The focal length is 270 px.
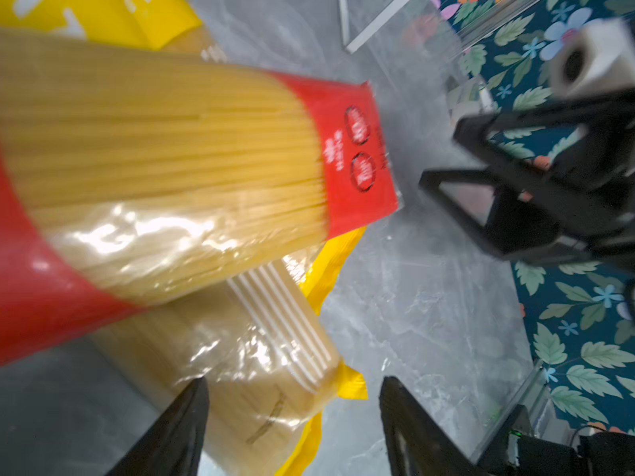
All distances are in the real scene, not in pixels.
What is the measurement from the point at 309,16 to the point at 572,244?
0.272 m

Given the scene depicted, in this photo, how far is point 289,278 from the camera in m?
0.146

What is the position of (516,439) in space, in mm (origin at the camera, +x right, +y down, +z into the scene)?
(262, 249, 370)

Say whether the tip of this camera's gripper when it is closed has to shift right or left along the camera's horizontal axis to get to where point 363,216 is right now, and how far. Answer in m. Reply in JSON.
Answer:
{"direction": "right", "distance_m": 0.035}

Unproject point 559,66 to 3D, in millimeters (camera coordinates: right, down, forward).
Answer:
(171, -114, 205)

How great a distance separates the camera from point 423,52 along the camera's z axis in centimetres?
46.9

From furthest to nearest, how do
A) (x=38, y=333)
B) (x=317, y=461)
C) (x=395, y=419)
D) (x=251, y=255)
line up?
1. (x=317, y=461)
2. (x=251, y=255)
3. (x=395, y=419)
4. (x=38, y=333)

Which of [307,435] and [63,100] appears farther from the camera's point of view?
[307,435]

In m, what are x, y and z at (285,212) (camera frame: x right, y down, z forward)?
(-0.015, -0.011, 0.119)

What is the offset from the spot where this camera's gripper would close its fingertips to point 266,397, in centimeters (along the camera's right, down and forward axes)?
(-1.6, 1.8, 2.9)

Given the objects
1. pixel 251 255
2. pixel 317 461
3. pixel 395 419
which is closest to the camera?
pixel 395 419

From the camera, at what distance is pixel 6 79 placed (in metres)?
0.062

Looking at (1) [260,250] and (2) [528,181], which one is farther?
(2) [528,181]

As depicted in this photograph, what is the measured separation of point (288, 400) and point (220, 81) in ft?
0.449

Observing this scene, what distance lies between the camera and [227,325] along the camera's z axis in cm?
11.5

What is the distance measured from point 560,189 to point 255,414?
178 millimetres

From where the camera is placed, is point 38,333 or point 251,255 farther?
point 251,255

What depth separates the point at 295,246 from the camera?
130 mm

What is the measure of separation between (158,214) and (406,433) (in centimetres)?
9.7

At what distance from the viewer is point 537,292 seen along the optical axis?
60.8 cm

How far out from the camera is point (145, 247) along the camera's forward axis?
3.06 inches

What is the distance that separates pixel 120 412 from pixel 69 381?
0.023m

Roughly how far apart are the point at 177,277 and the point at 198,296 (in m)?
0.025

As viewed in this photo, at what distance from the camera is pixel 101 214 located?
0.070 m

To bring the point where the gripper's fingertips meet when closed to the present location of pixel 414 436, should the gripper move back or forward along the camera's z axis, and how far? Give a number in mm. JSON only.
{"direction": "back", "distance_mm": 18}

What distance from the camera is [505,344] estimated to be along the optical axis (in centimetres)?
46.6

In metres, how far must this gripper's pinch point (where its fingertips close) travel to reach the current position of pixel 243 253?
0.052
